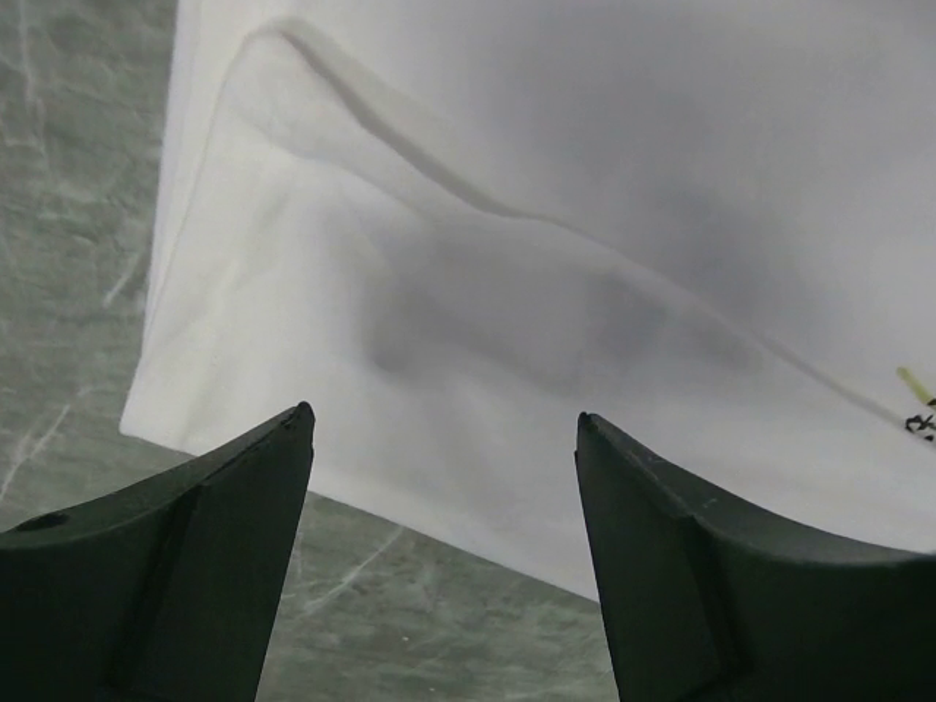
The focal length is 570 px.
From the viewpoint of this photo, the white t-shirt at 459,225 is 16.5 cm away.
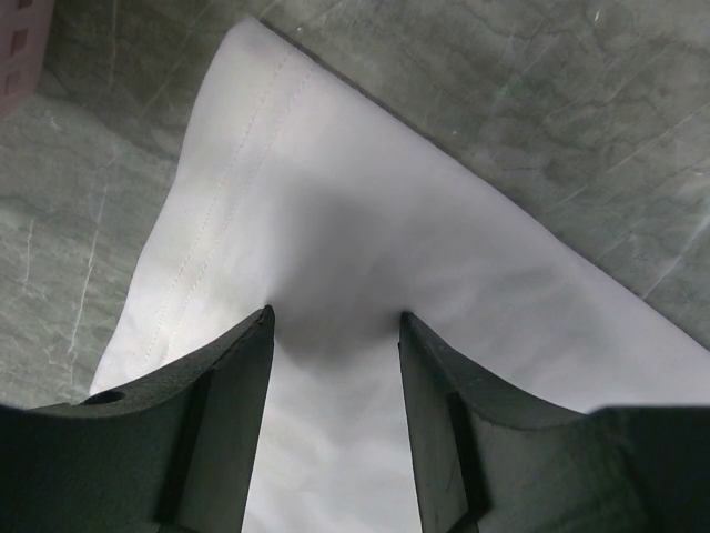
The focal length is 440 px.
From the viewpoint of this photo, the cloth at 312,208 is 13.4 cm away.
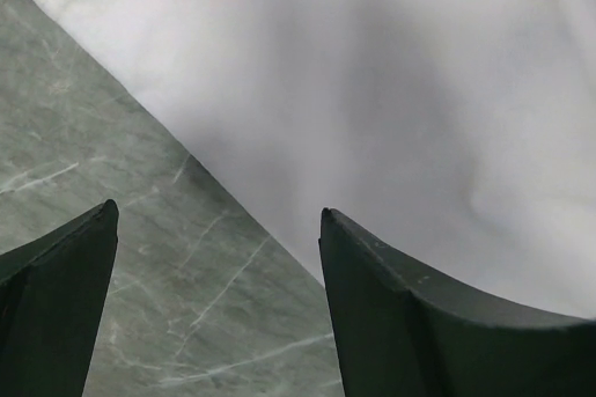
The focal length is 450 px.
From the viewpoint of this photo, the white t-shirt at 374,50 is 15.4 cm away.
